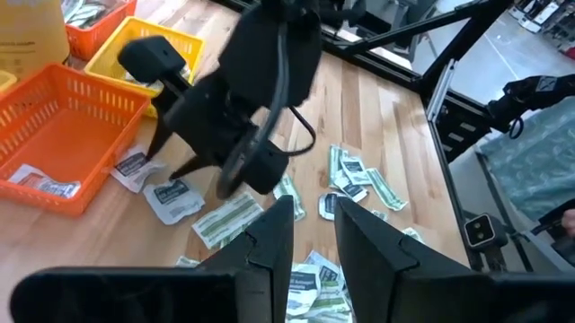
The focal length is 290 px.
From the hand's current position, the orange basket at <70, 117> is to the left.
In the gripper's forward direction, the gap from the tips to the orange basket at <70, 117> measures 24.5 cm.
